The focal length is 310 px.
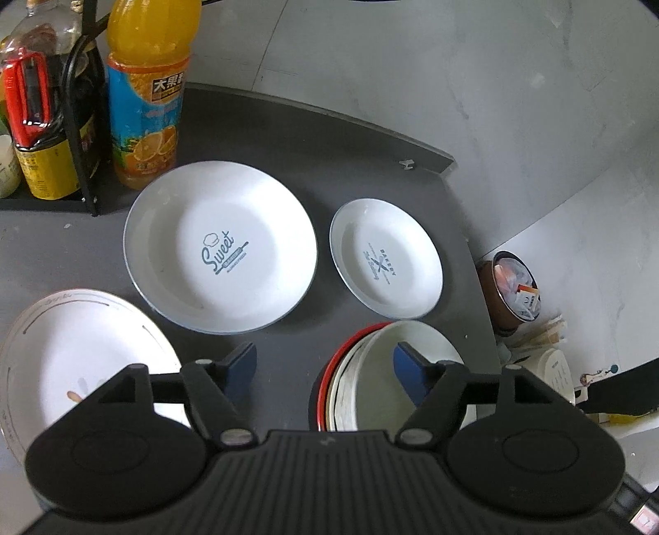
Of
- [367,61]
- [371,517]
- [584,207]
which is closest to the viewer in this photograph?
[371,517]

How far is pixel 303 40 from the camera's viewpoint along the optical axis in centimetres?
32.4

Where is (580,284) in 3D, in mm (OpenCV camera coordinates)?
(800, 30, 713)

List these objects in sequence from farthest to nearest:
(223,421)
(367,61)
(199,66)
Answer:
(367,61)
(199,66)
(223,421)

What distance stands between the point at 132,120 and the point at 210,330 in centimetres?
20.9

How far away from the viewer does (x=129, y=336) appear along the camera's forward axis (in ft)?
0.754

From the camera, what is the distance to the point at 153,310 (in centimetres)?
26.4

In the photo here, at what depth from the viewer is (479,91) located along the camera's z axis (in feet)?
1.350

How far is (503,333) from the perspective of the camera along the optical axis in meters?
0.787

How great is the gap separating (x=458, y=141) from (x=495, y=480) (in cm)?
62.2

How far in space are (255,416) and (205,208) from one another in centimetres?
23.3

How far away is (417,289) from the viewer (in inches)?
15.96

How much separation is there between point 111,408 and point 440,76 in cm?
53.8

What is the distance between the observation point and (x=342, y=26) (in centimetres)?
30.7

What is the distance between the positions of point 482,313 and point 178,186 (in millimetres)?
488

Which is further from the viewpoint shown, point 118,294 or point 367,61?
point 367,61

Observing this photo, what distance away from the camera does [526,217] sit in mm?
844

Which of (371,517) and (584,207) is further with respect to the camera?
(584,207)

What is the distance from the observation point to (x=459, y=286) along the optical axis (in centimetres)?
46.6

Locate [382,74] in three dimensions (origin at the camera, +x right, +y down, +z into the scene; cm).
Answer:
(8.6, -30.5, 38.6)

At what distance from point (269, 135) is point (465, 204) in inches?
21.96

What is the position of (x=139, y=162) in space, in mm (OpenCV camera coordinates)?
(-196, -118, 262)

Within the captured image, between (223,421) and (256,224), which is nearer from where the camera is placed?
(223,421)
